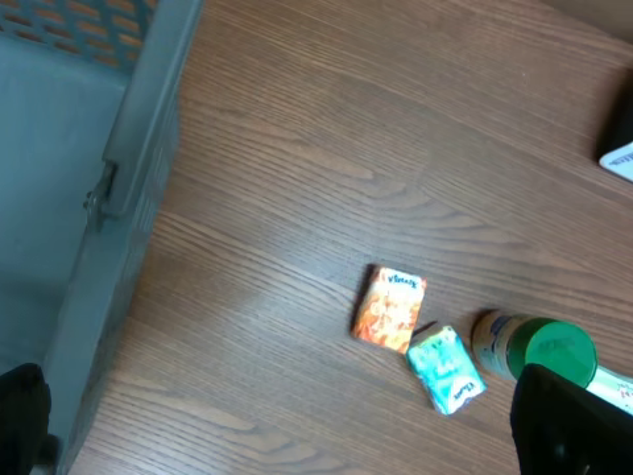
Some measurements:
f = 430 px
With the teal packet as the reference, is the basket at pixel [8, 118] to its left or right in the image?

left

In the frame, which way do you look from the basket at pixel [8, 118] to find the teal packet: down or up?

down

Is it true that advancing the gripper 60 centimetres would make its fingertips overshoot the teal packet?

yes

